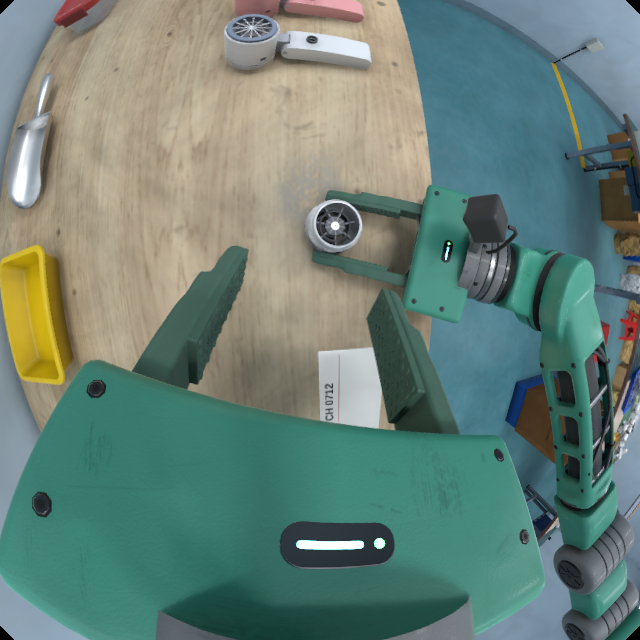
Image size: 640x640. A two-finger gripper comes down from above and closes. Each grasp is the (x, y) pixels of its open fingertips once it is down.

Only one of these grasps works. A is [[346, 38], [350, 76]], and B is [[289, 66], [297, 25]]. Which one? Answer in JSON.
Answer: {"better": "B", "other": "off_balance"}

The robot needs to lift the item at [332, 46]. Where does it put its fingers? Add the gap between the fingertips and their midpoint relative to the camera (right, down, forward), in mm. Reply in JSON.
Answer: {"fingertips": [[281, 27], [301, 66]], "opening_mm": 77, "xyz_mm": [-32, -304, 181]}

